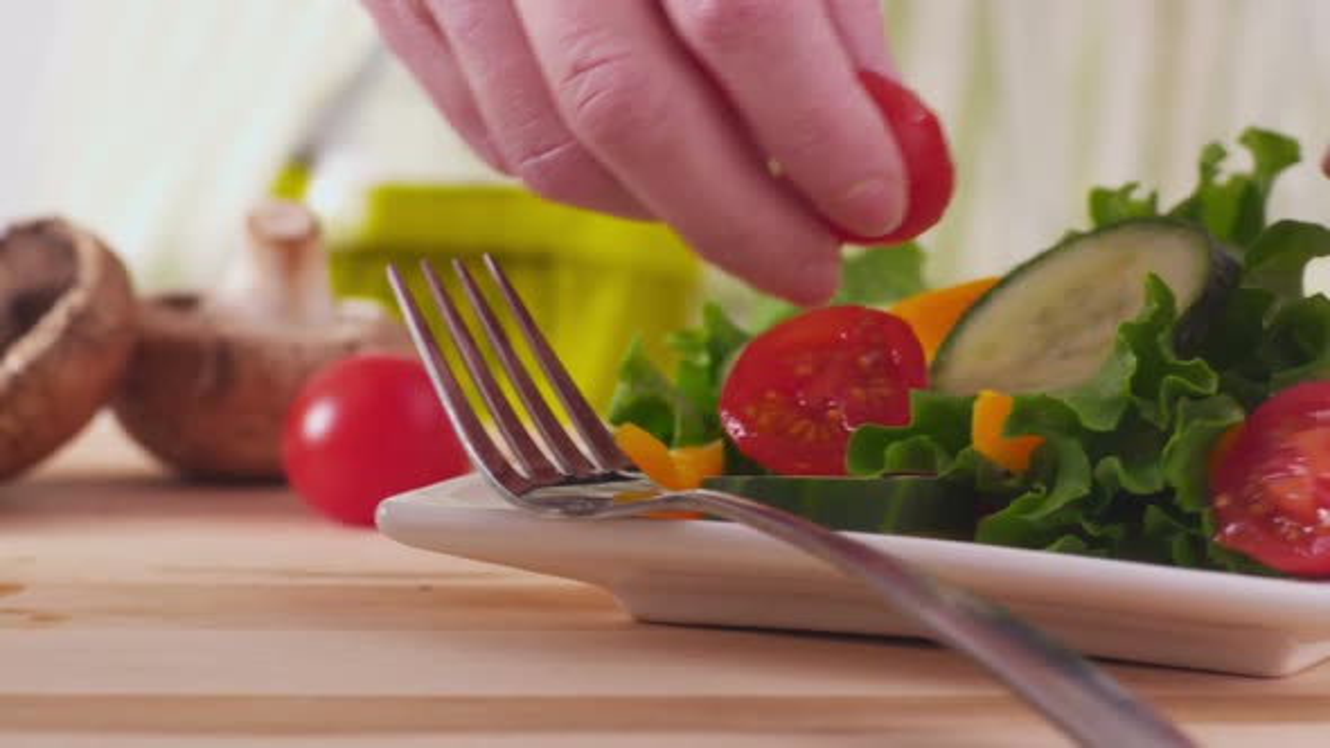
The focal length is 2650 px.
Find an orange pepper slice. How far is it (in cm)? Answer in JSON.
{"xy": [672, 462], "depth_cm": 37.8}
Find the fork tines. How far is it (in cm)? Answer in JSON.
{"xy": [492, 393], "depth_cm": 37.6}
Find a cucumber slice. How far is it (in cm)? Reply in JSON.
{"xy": [1080, 307], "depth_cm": 37.7}
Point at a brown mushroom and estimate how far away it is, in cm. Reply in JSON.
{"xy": [242, 354], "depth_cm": 52.6}
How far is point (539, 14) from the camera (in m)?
0.351
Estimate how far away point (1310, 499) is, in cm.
32.9
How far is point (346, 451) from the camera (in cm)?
48.1
